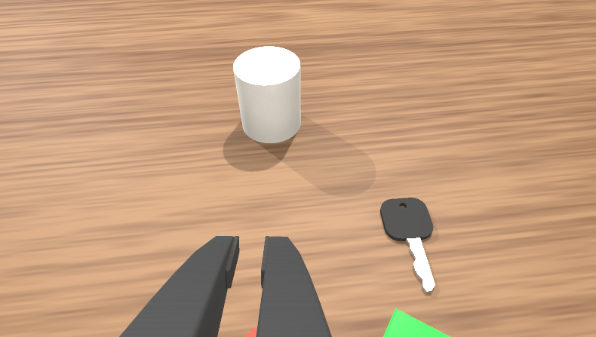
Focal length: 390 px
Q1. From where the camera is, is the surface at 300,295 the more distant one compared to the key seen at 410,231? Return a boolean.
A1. false

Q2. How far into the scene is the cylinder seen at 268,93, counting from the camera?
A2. around 22.8 cm

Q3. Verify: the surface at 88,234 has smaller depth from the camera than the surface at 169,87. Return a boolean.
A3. true

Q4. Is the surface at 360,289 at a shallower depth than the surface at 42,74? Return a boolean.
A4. true

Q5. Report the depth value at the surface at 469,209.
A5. around 22.2 cm

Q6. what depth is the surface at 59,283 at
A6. around 19.7 cm

